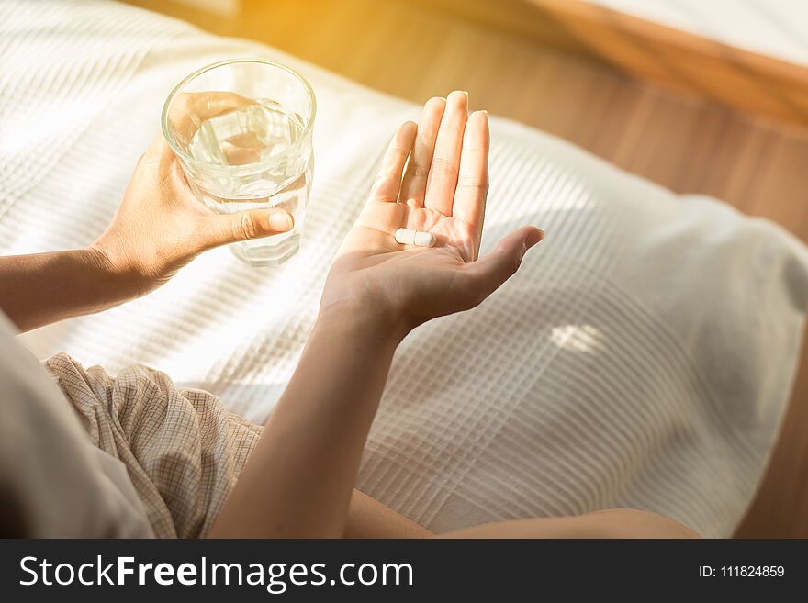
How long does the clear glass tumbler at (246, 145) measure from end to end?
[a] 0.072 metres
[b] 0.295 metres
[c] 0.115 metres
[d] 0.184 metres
c
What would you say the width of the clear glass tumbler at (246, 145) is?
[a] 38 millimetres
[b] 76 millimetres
b
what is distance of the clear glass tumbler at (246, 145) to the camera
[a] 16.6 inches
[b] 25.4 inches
b
